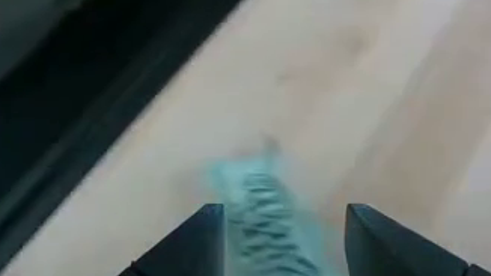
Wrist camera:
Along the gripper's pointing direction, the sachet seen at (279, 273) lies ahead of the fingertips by 7 mm.
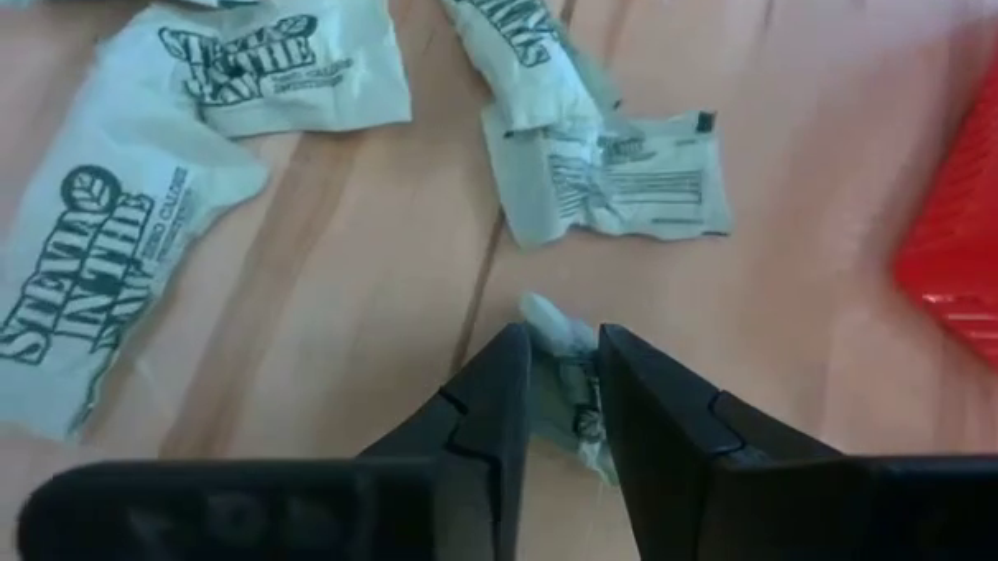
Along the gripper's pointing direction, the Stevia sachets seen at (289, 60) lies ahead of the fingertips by 17 mm.
